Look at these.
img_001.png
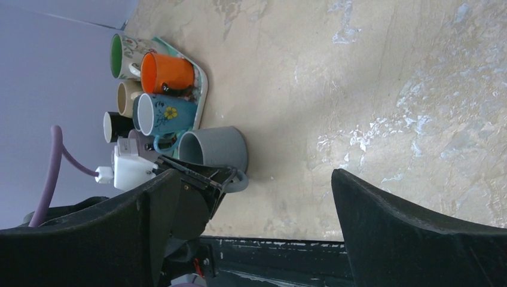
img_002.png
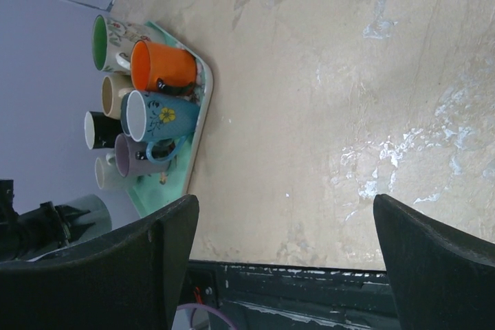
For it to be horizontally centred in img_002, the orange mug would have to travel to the right.
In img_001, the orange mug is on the left.
